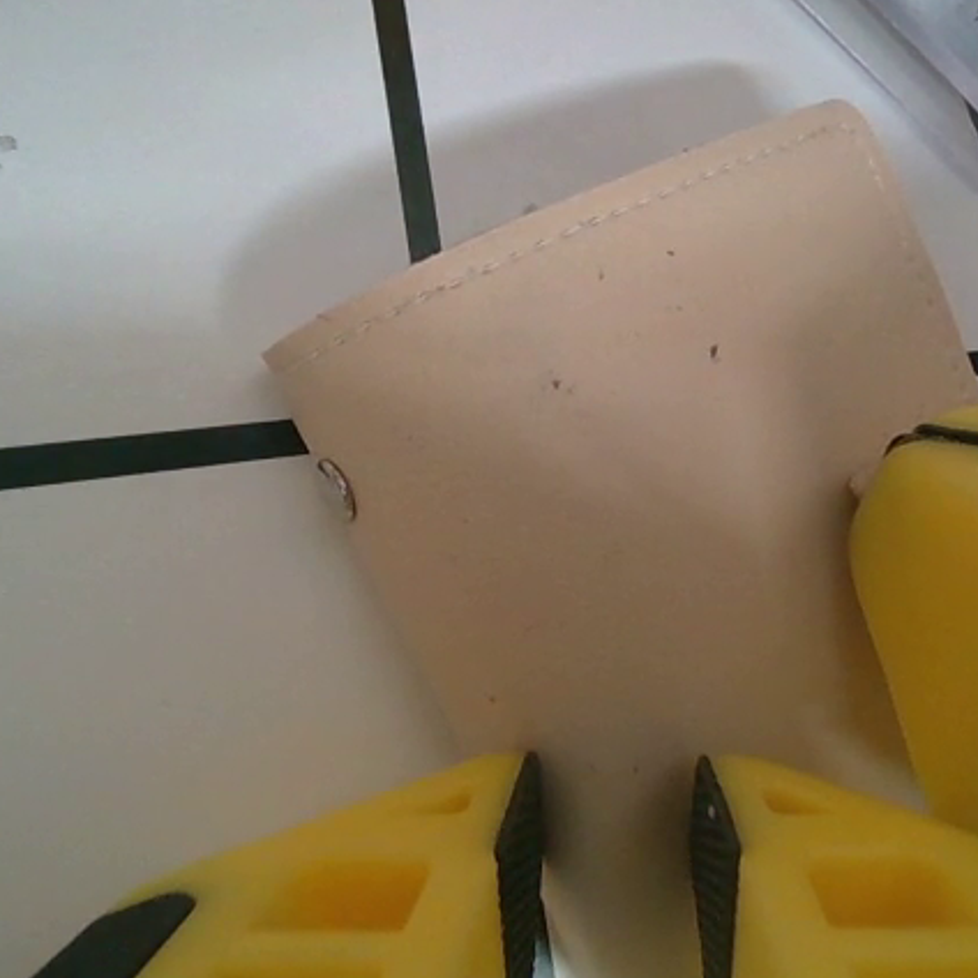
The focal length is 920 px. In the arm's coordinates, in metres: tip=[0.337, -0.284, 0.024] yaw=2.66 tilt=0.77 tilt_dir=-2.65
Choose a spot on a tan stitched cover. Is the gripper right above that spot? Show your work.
Tan stitched cover: at (603, 418)
Spot straight below the gripper: (620, 796)
Error right in the picture ~ -0.005 m
Error up in the picture ~ 0.038 m
Picture right, in the arm's axes = (cos(yaw), sin(yaw)) = (cos(2.66), sin(2.66)) = (-0.886, 0.463)
Picture up, in the arm's axes = (-sin(yaw), cos(yaw)) = (-0.463, -0.886)
Move = error right * picture right + error up * picture up = -0.005 * (-0.886, 0.463) + 0.038 * (-0.463, -0.886) = (-0.013, -0.036) m
New position = tip + move = (0.337, -0.284) + (-0.013, -0.036) = (0.324, -0.320) m
Distance to move = sqrt((-0.013)**2 + (-0.036)**2) = 0.038 m
Lined up (within 0.02 m)? 0.038 >= 0.02, so no
